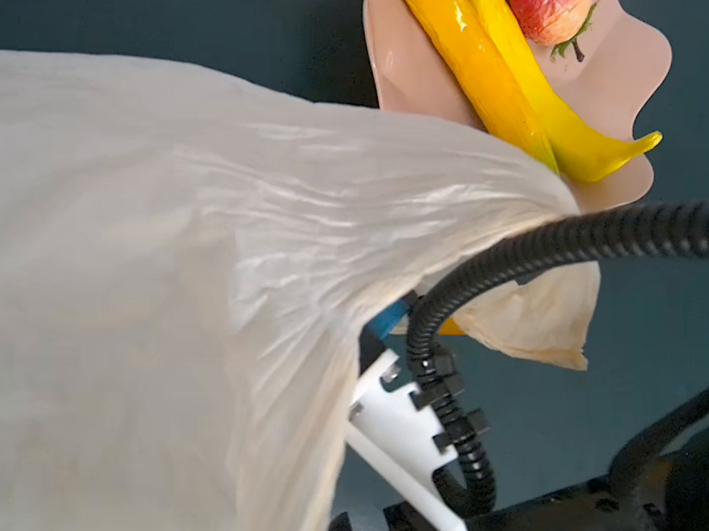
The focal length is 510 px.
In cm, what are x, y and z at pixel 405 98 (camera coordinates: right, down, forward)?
(2.9, -10.1, 35.9)

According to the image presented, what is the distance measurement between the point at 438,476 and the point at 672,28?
20.55 inches

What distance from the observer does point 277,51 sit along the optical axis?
1.120 feet

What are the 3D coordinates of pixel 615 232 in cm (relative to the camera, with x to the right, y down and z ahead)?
(4.5, -0.5, 10.1)

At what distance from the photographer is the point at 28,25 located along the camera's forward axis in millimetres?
269

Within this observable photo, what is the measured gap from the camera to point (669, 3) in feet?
1.780

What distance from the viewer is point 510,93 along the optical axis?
1.257 feet

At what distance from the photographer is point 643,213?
98mm

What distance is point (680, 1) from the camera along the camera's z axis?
1.807 ft

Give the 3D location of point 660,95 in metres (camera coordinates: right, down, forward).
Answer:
(0.261, -0.135, 0.523)

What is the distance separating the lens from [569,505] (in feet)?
0.543

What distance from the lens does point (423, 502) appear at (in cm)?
15.3

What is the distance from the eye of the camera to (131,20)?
29.8 cm
